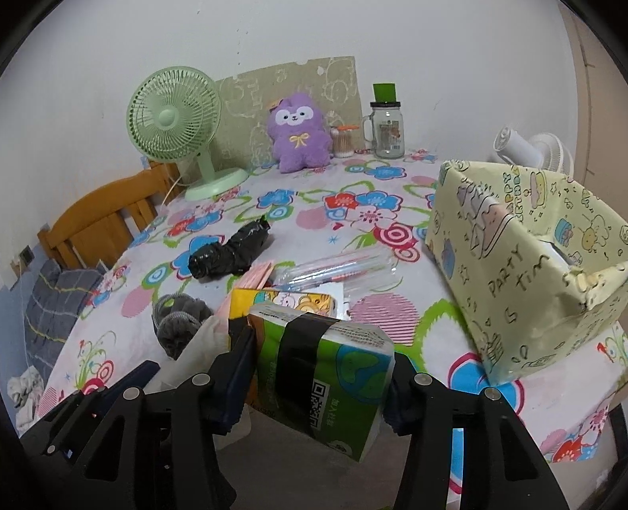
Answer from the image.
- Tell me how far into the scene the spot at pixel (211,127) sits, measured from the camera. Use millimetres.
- Approximately 428 mm.
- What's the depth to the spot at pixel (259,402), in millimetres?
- Approximately 103 mm.
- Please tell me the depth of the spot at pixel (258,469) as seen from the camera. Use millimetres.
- I'd estimate 103 mm.
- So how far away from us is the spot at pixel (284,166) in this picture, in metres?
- It's about 0.54 m away.
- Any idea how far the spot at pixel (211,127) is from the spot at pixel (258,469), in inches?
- About 21 in, straight-line.
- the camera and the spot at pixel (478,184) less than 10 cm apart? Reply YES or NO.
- NO
